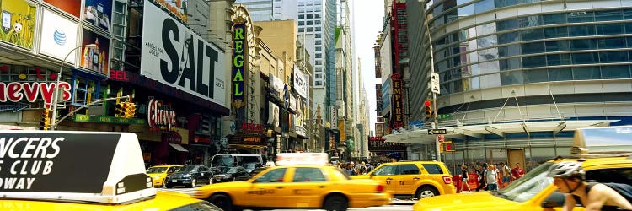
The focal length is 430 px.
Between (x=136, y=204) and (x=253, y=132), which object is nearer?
(x=136, y=204)

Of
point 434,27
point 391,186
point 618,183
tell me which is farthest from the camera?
point 434,27

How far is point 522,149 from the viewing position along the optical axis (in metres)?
33.2

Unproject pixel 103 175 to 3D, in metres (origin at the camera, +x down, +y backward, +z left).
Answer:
(0.62, -3.78, 1.87)

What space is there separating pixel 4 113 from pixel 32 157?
2983 cm

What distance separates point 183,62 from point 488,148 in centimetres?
3117

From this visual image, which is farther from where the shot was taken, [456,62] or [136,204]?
[456,62]

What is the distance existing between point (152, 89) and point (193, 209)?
122 feet

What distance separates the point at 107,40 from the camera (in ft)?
114

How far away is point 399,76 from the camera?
78.6 meters

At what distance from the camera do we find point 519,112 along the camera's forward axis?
39875 mm

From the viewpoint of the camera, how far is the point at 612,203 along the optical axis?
3891mm

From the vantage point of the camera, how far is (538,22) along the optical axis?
130 ft

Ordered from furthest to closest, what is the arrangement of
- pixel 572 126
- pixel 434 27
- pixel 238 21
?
1. pixel 238 21
2. pixel 434 27
3. pixel 572 126

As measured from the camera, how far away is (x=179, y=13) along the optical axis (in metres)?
49.4

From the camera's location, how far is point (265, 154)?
255 feet

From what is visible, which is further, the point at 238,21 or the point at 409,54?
the point at 409,54

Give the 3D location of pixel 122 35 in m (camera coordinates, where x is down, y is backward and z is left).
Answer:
(-6.01, -36.75, 16.53)

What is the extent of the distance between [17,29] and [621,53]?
155 ft

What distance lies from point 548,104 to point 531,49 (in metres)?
5.24

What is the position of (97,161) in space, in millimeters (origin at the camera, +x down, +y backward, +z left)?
(503, -3859, 1962)

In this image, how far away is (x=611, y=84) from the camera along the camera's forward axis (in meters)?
38.7

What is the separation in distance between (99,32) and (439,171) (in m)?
29.0
